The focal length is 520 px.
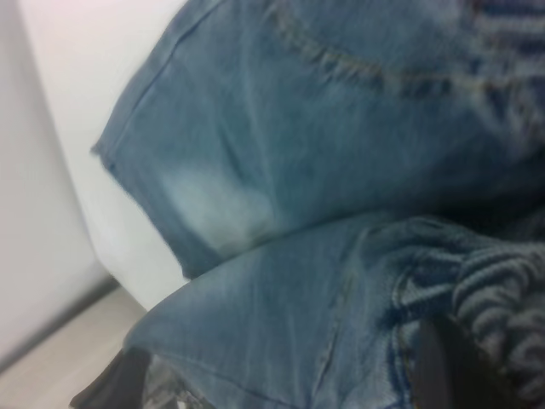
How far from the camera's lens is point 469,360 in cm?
9.9

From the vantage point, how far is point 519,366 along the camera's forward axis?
113 millimetres

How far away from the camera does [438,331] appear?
0.110 metres

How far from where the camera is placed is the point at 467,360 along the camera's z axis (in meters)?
0.099

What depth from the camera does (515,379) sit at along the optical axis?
0.115m

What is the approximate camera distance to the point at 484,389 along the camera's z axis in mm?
89

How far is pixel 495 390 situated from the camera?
90mm

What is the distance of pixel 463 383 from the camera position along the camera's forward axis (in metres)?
0.091
